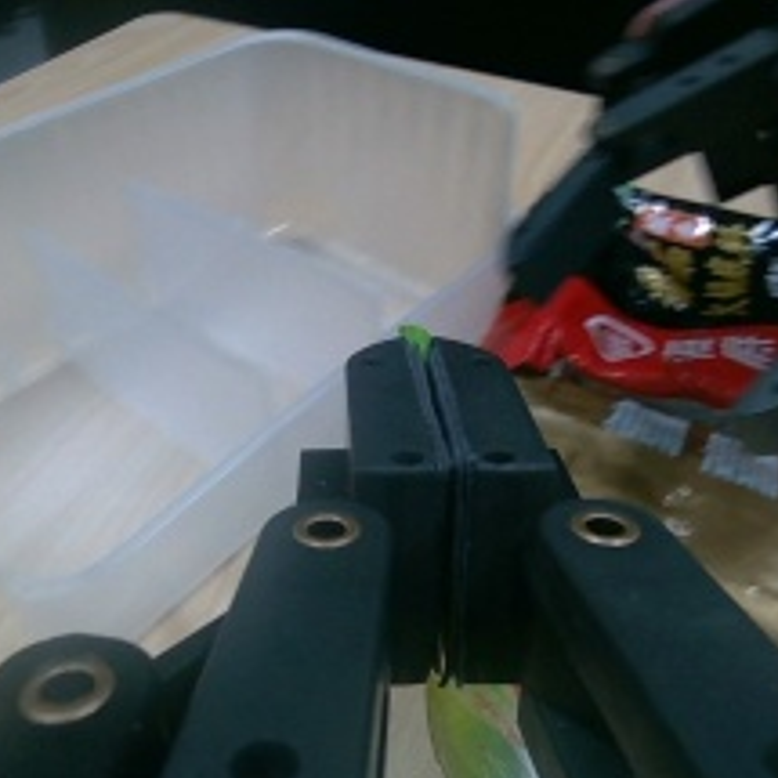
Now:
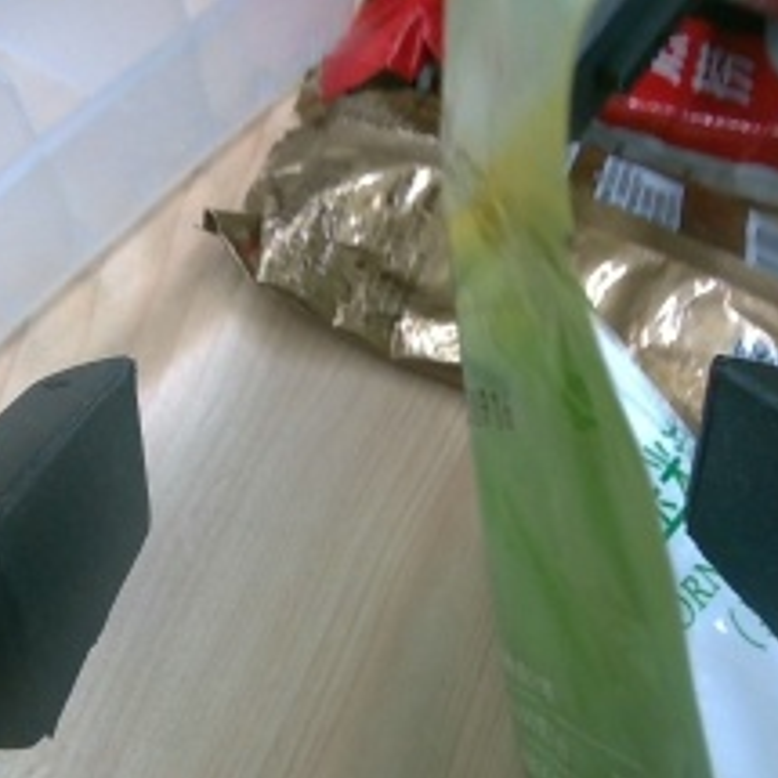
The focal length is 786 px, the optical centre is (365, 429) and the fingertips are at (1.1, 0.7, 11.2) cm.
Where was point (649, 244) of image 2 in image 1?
[754, 508]
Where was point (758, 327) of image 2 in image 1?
out of view
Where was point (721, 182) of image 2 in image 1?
out of view
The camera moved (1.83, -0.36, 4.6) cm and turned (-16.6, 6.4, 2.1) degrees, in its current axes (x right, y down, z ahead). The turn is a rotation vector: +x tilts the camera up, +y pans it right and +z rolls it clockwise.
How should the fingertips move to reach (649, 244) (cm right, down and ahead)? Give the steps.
Match in image 1: (754, 508)
Lens distortion: small, but the parallax is too slight for a reliable depth
Depth ≈ 21.4 cm
Right of the camera = (x - centre x) · depth / focal length = (649 - 365) · 21.4 / 786 = 7.7 cm
Down from the camera = (y - centre y) · depth / focal length = (244 - 429) · 21.4 / 786 = -5.0 cm
Offset = (right, down, depth) - fingertips = (7.7, -5.0, 21.4) - (1.1, 0.7, 11.2) = (6.6, -5.7, 10.2) cm
If I closed now, would that point be between the fingertips? no
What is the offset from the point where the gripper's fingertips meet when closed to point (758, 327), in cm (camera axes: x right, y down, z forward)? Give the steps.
Match in image 1: out of view, so can't triangulate
Depth ≈ 20.3 cm
Right of the camera = (x - centre x) · depth / focal length = (758 - 365) · 20.3 / 786 = 10.2 cm
Down from the camera = (y - centre y) · depth / focal length = (327 - 429) · 20.3 / 786 = -2.6 cm
Offset = (right, down, depth) - fingertips = (10.2, -2.6, 20.3) - (1.1, 0.7, 11.2) = (9.1, -3.3, 9.1) cm
If I closed now, would that point be between the fingertips? no
